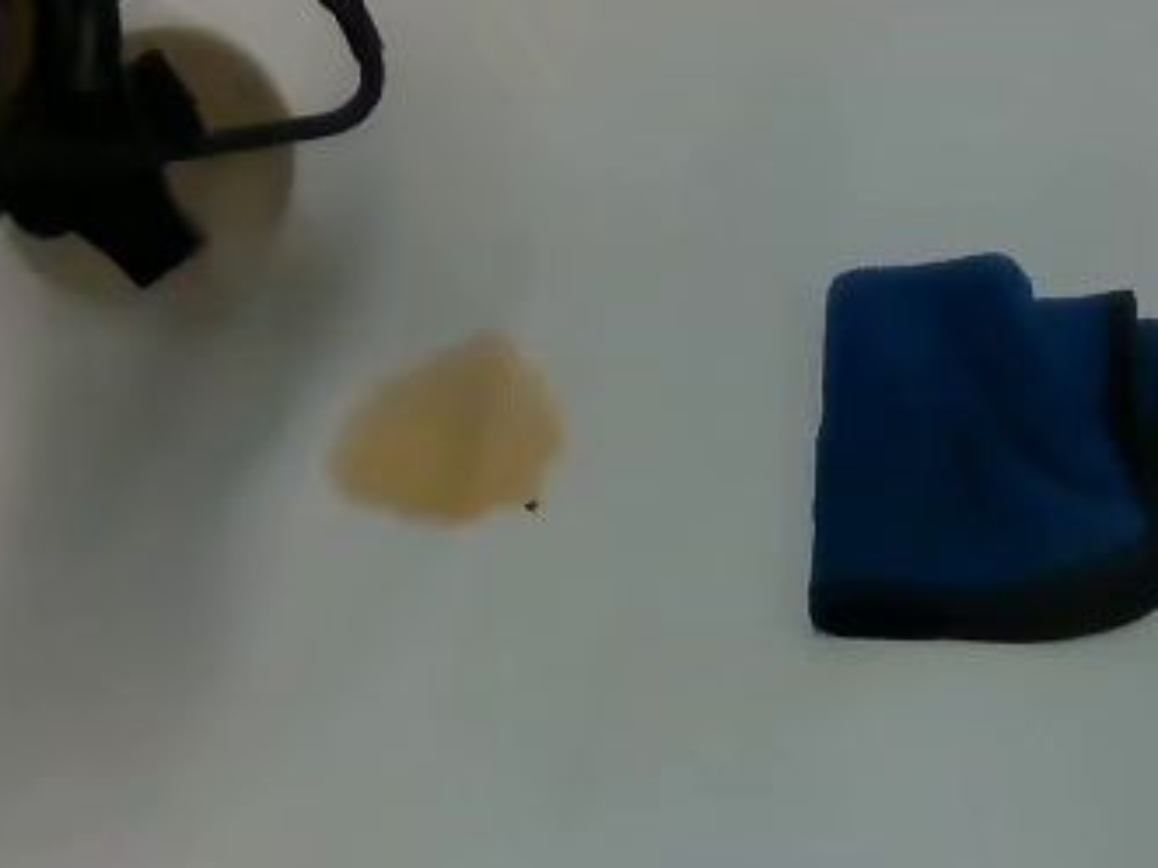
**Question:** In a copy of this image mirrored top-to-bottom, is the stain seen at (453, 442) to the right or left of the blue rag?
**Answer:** left

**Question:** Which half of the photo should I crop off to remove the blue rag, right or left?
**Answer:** right

